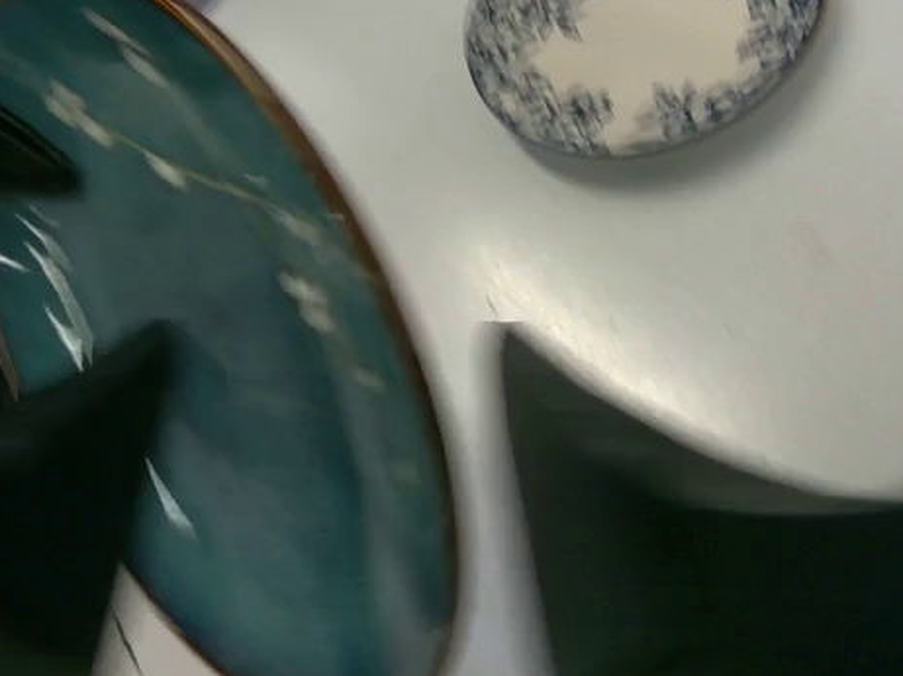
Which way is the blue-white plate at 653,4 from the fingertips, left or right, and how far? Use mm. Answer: 195 mm to the right, approximately.
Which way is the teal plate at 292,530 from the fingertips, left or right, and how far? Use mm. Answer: 12 mm to the left, approximately.
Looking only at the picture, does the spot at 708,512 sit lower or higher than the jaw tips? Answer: In the picture, the spot at 708,512 appears lower than the jaw tips.
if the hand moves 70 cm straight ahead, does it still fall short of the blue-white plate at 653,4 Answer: No.
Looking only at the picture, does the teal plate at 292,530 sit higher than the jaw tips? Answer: No.
